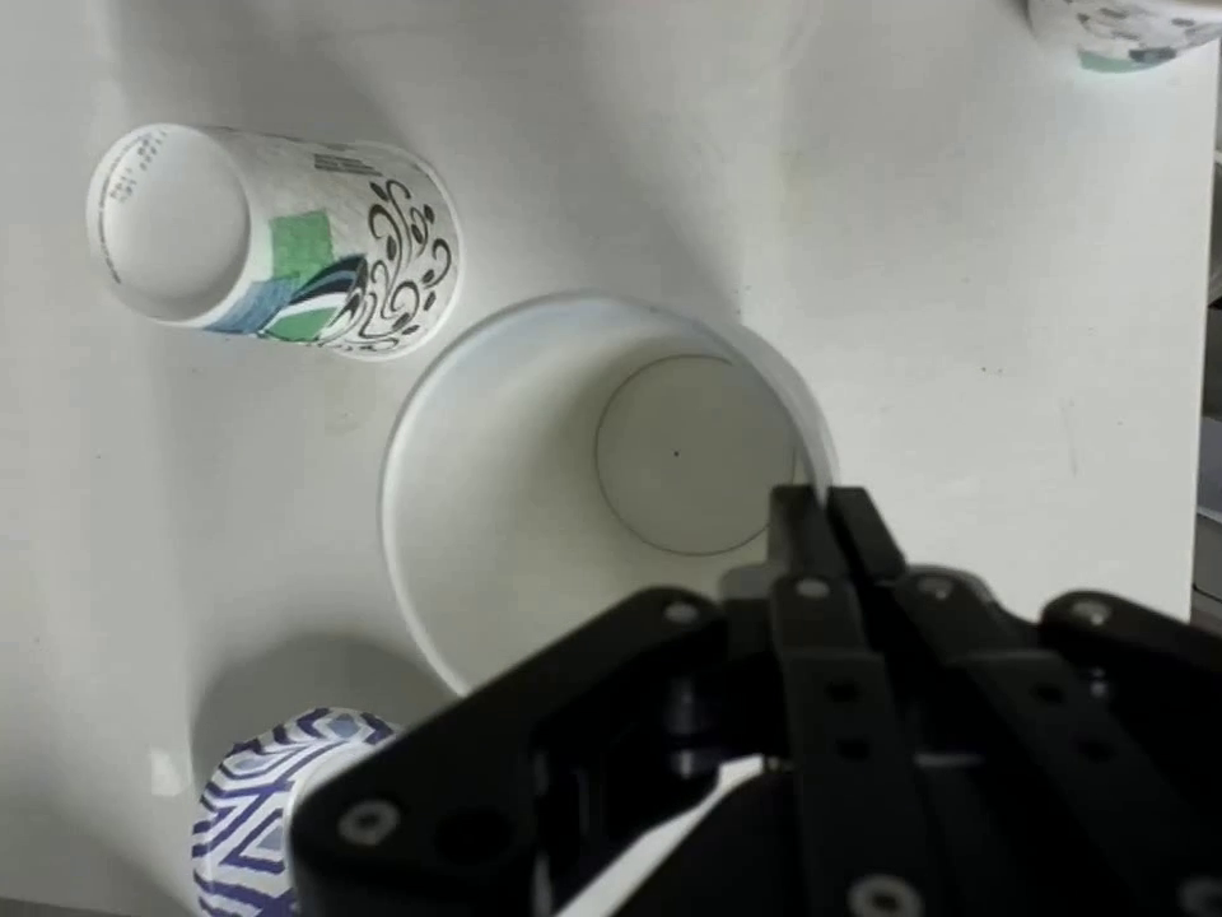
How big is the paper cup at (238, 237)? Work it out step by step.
True size ≈ 12.8 cm
Edge pixels: (87, 222), (459, 260)
Size in the image = √((459 - 87)² + (260 - 222)²) = 374 px
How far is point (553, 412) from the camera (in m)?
0.240
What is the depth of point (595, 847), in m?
0.105
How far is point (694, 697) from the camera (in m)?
0.119
